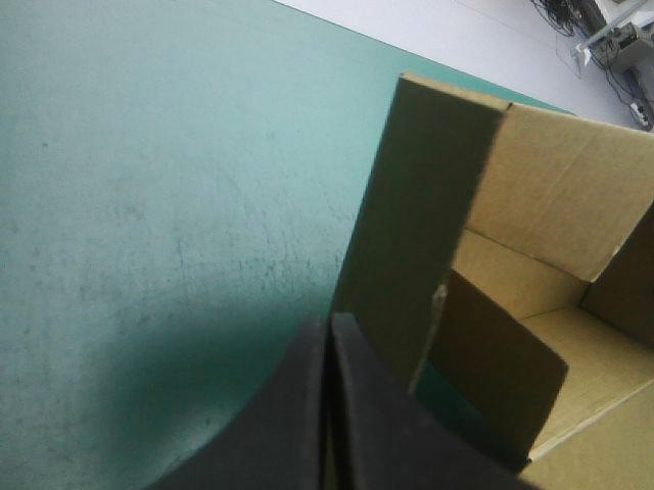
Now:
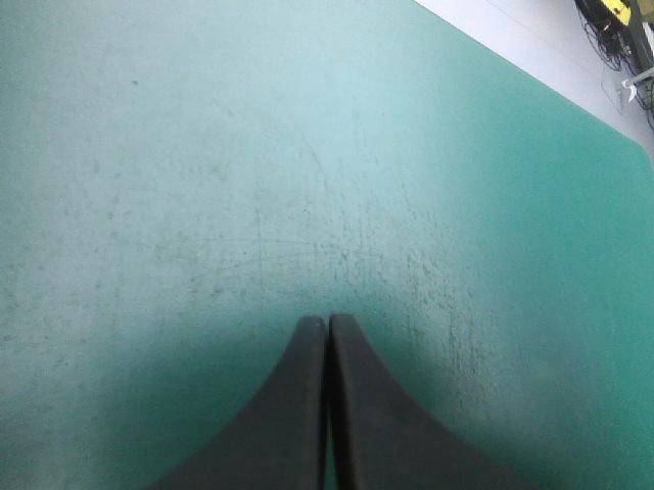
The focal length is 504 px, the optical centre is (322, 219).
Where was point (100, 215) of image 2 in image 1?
[23, 269]
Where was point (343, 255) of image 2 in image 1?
[269, 267]
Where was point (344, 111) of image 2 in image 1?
[258, 135]
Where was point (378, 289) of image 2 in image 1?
[307, 292]
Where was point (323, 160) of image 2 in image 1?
[240, 183]
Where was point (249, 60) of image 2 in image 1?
[157, 104]
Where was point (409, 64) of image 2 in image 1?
[321, 80]
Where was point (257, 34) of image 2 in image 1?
[162, 78]
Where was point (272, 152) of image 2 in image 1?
[188, 184]
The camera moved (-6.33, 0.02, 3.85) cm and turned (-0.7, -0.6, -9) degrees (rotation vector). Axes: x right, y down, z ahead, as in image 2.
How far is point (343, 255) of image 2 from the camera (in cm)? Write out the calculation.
Same point in image 1: (269, 267)
Lens distortion: small
Corrected for the turn = (269, 267) rotated by (0.7, 0.6, 9) degrees = (268, 252)
Parallax in x = 268 - 343 = -75 px
Pixels from centre = 268 - 322 = -54 px
Depth = (focal length * move right - pixels from centre * move ahead) / parallax = (504 * (-6.33) - (-54) * 3.85) / (-75) = (-3190.32 - (-207.9)) / (-75) = -2982.42 / (-75) = 39.8 cm
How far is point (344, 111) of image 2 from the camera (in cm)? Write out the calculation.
Same point in image 1: (258, 135)
Lens distortion: small
Corrected for the turn = (258, 135) rotated by (0.7, 0.6, 9) degrees = (278, 120)
Parallax in x = 278 - 344 = -66 px
Pixels from centre = 278 - 322 = -44 px
Depth = (focal length * move right - pixels from centre * move ahead) / parallax = (504 * (-6.33) - (-44) * 3.85) / (-66) = (-3190.32 - (-169.4)) / (-66) = -3020.92 / (-66) = 45.8 cm
